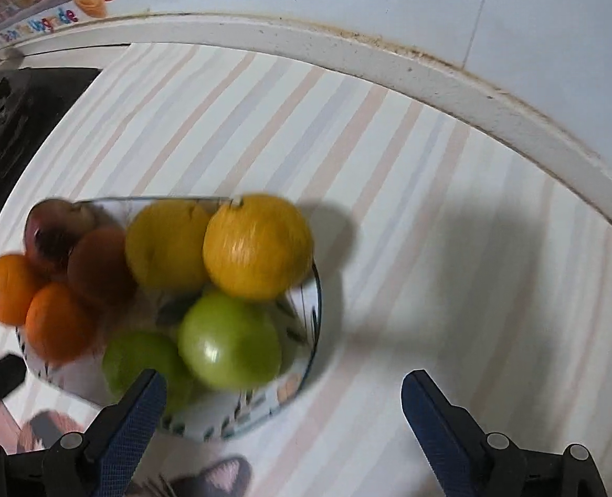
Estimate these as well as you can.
**Question:** Compute the depth of the surface at column 151, row 345 in camera coordinates. (in millimetres) Leave out the unit.
**Answer:** 162

**Question:** Pick the nearer of the surface at column 108, row 290 and the surface at column 112, row 59.
**Answer:** surface at column 108, row 290

**Question:** depth from camera for the surface at column 79, row 75
(in millimetres) Leave out the unit.
**Answer:** 353

**Question:** The surface at column 61, row 461 closer than the surface at column 317, row 446? Write 1 for yes and 0 for no.
**Answer:** 1

**Question:** If you measured straight from the surface at column 317, row 446 to the surface at column 151, row 345 with a ruler, what would you get in millimetres? Leave out the unit.
**Answer:** 123

**Question:** Tell me if the surface at column 221, row 65 is nearer to the camera than 500 millimeters. Write 1 for yes and 0 for no.
**Answer:** 1

